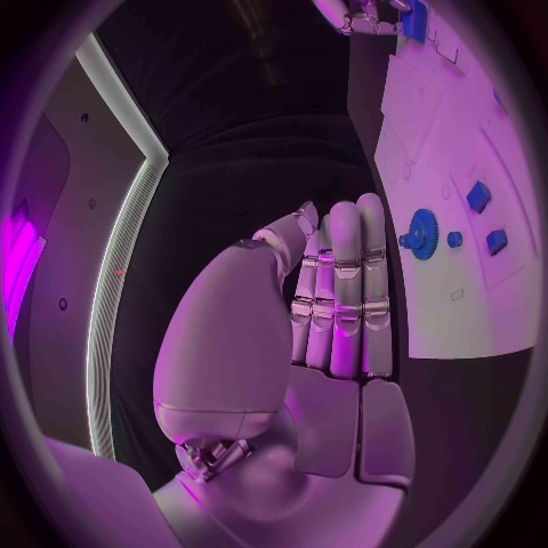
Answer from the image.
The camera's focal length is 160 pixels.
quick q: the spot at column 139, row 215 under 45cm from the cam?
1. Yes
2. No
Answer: 2
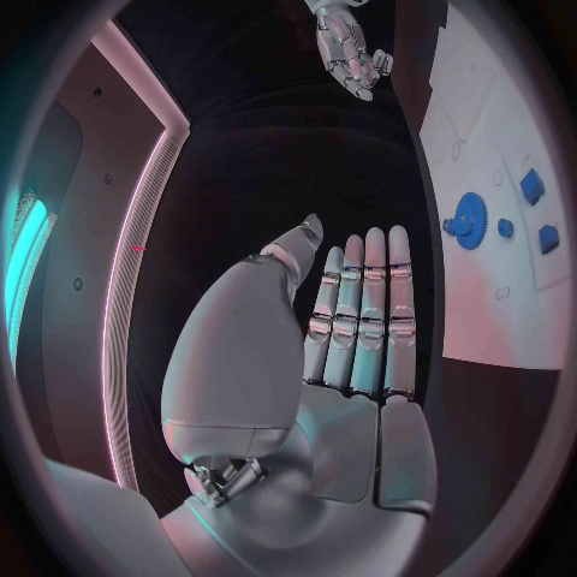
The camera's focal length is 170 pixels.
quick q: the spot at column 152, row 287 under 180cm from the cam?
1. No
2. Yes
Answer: 2
